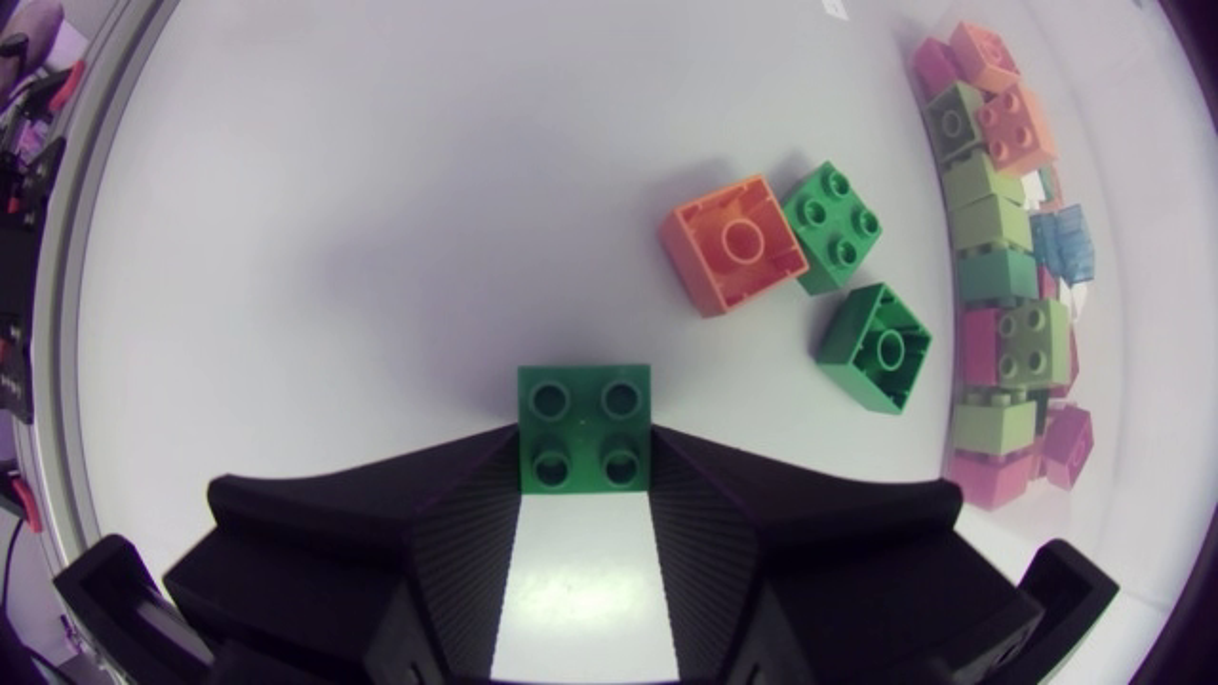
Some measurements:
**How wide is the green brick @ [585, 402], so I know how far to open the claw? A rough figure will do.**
3 centimetres

